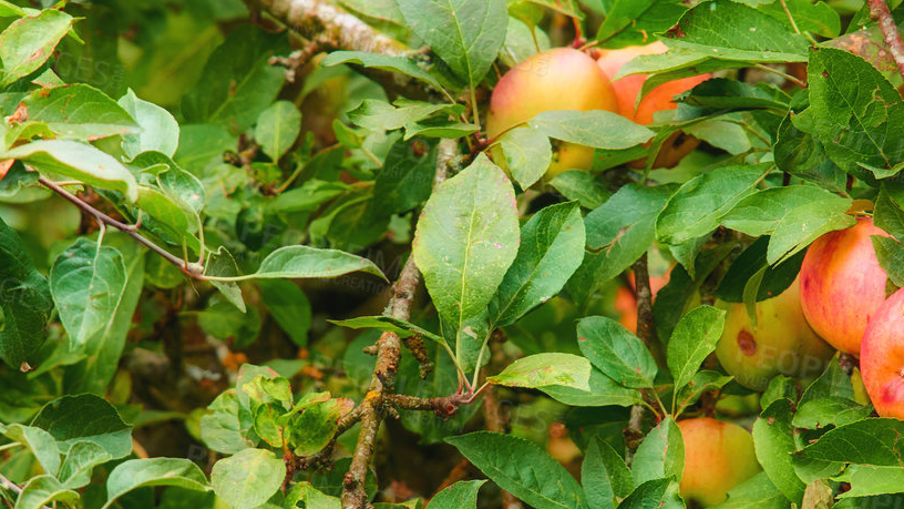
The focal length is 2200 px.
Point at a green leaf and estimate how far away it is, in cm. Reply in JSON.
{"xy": [466, 252], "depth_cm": 103.1}
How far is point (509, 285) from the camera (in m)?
1.060
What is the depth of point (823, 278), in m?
1.072
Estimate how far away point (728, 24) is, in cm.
107.0
